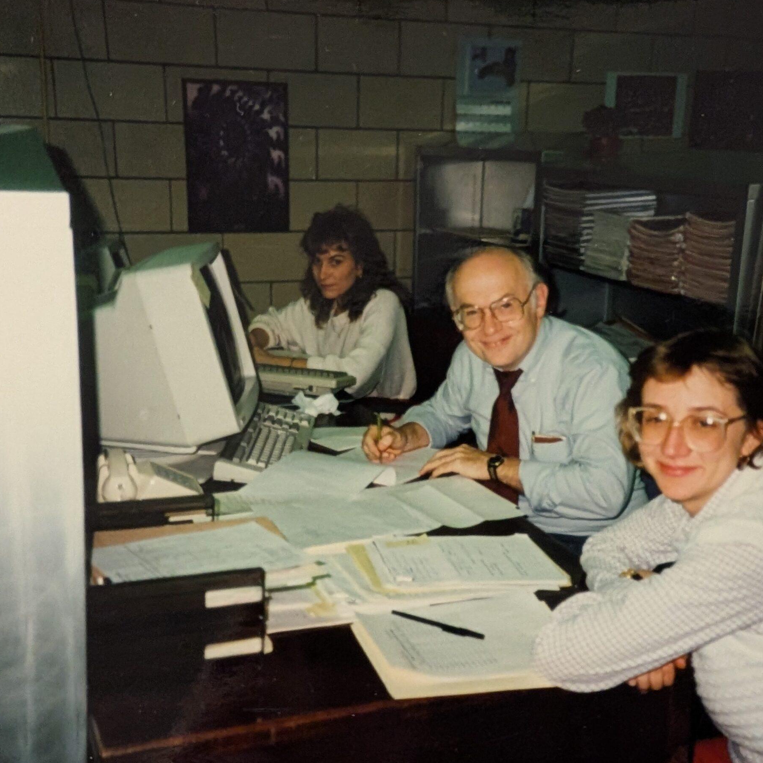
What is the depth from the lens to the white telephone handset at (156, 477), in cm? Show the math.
Edges: (97, 488), (202, 488)
Physical span across the view ≈ 19.3 cm
Span in pixels = 202 − 97 = 105 px
Focal length ≈ 790 px
Depth = focal length × physical span / span in pixels = 790 × 19.3 / 105 = 145.2 cm
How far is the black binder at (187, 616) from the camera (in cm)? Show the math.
Edges: (87, 629), (265, 609)
Physical span across the view ≈ 21.5 cm
Span in pixels = √((265 − 87)² + (629 − 609)²) = 179 px
Depth = focal length × physical span / span in pixels = 790 × 21.5 / 179 = 94.9 cm
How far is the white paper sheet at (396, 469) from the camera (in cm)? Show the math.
Edges: (336, 456), (433, 455)
Physical span across the view ≈ 22.4 cm
Span in pixels = √((433 − 336)² + (456 − 455)²) = 97 px
Depth = focal length × physical span / span in pixels = 790 × 22.4 / 97 = 182.4 cm
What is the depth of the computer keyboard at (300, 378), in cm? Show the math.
Edges: (258, 374), (356, 382)
Physical span across the view ≈ 29.9 cm
Span in pixels = √((356 − 258)² + (382 − 374)²) = 98 px
Depth = focal length × physical span / span in pixels = 790 × 29.9 / 98 = 241.0 cm
